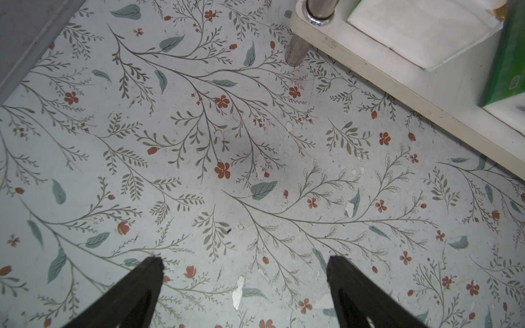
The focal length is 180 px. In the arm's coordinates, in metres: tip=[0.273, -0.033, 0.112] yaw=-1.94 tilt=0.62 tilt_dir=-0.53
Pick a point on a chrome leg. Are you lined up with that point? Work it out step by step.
Chrome leg: pixel (296, 52)
Going straight down, the gripper lands at: (239, 226)
Gap right in the picture ≈ 0.063 m
Gap up in the picture ≈ 0.182 m
Picture right, in the arm's axes = (cos(yaw), sin(yaw)) = (cos(-1.94), sin(-1.94)) = (-0.361, -0.933)
Picture up, in the arm's axes = (-sin(yaw), cos(yaw)) = (0.933, -0.361)
Move = gap right × picture right + gap up × picture up = 0.063 × (-0.361, -0.933) + 0.182 × (0.933, -0.361) = (0.147, -0.124) m
New position = tip + move = (0.273, -0.033) + (0.147, -0.124) = (0.420, -0.157) m
Distance to move = √(0.147² + (-0.124)²) = 0.192 m
Lined up (within 0.02 m)? 0.192 ≥ 0.02, so no
